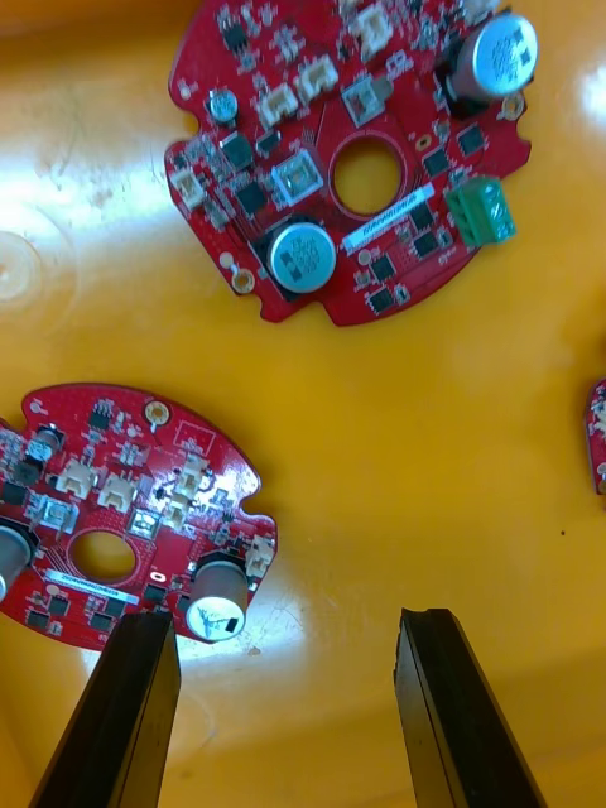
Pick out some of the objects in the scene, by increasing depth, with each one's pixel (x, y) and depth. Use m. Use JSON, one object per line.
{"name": "red circuit board", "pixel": [229, 58], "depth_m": 0.115}
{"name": "red circuit board", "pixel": [86, 457], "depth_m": 0.132}

